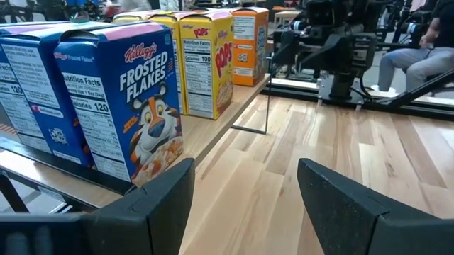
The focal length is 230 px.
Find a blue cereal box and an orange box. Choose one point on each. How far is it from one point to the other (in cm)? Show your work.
Blue cereal box: at (115, 60), depth ~ 14.2 cm
Orange box: at (250, 17), depth ~ 35.8 cm
Difference across the image ~ 16.8 cm
Depth difference = 35.8 - 14.2 = 21.6 cm
Straight-line distance = sqrt(difference across the image**2 + depth difference**2) = sqrt(16.8**2 + 21.6**2) = 27.4 cm
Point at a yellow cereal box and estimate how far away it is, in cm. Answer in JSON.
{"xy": [207, 27], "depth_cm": 24.9}
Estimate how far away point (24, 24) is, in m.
0.19
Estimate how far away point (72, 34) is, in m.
0.14
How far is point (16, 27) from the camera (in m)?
0.17
